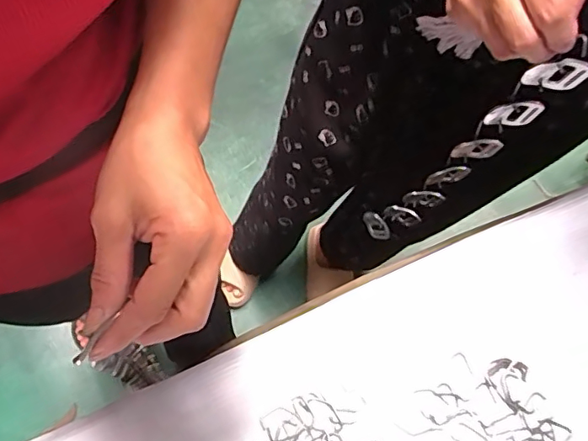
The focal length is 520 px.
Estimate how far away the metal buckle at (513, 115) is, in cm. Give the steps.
Edge pixels: (482, 119), (545, 109)
True size ≈ 4.9 cm
Size in pixels = sqrt((545 - 482)^2 + (119 - 109)^2) = 64 px
Distance from the camera = focal length * true size / size in pixels = 520 * 4.9 / 64 = 39.8 cm
